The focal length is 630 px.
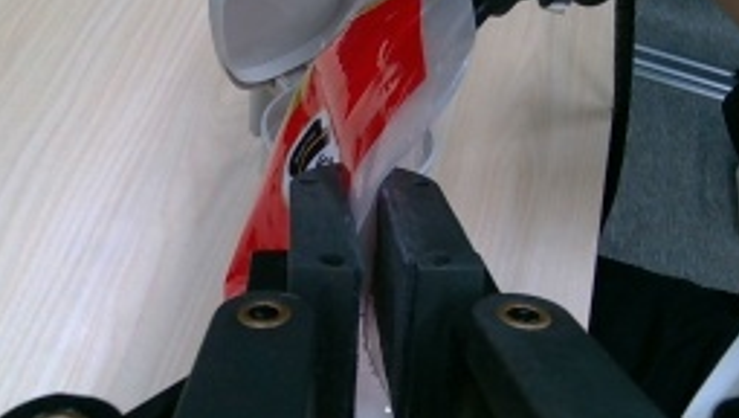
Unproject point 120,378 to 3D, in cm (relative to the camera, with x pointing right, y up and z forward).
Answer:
(-13.6, -9.2, 33.0)

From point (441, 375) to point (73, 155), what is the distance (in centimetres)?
36.6

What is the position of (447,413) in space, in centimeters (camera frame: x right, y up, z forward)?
(1.1, -2.9, 9.0)

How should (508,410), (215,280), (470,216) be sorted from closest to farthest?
(508,410) < (215,280) < (470,216)

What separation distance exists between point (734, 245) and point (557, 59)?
33.41 inches

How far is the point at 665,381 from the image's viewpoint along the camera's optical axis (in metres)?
0.44

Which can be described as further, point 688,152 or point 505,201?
point 688,152

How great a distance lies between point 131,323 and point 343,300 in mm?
295

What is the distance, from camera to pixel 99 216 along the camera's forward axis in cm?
37.3

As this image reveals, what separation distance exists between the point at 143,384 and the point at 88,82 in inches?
8.36

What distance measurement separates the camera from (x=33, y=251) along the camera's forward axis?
35.6cm

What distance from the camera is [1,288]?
34.3 centimetres

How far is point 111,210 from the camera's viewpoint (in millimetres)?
375

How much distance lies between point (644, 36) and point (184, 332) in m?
1.29

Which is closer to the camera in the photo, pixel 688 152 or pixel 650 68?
pixel 688 152

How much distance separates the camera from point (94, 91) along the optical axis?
414mm

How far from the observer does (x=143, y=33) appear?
44.3 centimetres

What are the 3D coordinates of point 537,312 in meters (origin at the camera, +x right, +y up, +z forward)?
(0.021, -0.013, 0.079)

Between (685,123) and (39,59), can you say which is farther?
(685,123)

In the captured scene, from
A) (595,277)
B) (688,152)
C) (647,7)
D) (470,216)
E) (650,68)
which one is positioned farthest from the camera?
(647,7)

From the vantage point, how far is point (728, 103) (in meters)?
0.41

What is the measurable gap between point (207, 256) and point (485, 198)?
0.18 meters

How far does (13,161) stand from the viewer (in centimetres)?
38.2
